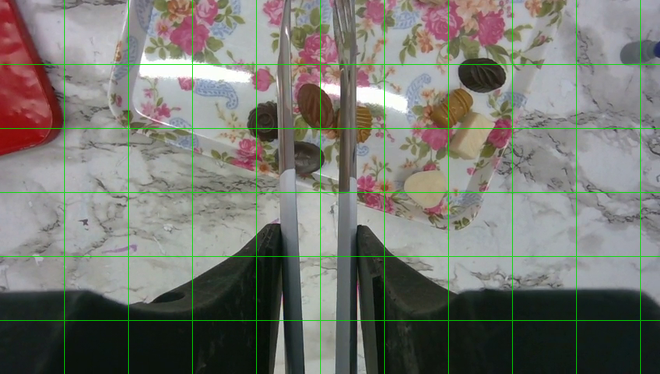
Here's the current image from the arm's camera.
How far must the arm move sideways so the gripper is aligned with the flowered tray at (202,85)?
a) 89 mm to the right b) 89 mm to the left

b) 89 mm to the left

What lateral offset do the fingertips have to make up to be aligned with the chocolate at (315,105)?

6 mm to the left.

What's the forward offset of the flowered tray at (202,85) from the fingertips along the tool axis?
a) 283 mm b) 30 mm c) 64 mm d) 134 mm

d) 134 mm

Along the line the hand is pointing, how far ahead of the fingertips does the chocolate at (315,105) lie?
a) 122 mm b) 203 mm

a) 122 mm

